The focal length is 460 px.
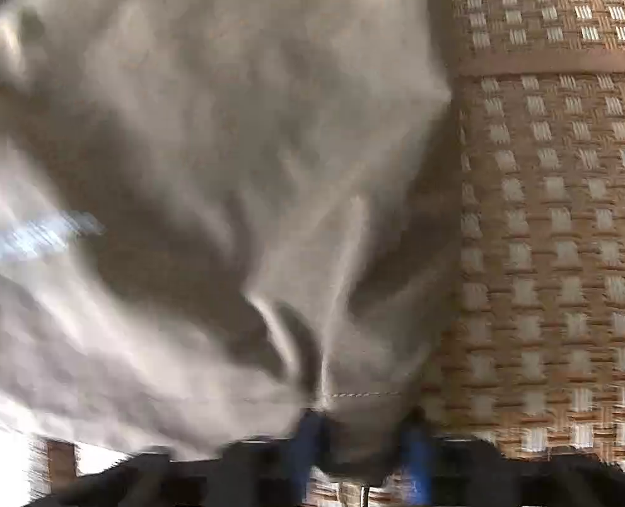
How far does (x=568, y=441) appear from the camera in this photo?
0.136m

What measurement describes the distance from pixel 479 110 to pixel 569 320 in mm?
90

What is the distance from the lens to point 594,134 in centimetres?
15.7

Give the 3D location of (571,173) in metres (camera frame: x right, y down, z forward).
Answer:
(0.097, -0.033, 0.157)

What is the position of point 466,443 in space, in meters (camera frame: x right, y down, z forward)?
(0.033, 0.040, 0.091)

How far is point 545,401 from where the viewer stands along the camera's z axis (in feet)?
0.468

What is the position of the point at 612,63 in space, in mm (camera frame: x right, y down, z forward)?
(124, -87, 158)

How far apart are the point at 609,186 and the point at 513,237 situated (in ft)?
0.147

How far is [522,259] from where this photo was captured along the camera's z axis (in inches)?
6.19

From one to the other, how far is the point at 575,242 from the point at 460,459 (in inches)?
4.04

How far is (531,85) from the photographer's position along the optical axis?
171 mm

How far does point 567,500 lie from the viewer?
2.50 inches

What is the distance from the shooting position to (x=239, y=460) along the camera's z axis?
0.084 metres

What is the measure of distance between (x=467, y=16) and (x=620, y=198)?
10.6 cm

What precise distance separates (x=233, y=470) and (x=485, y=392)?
0.105m

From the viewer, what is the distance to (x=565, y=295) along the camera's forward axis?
148mm

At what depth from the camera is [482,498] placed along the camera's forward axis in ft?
0.218
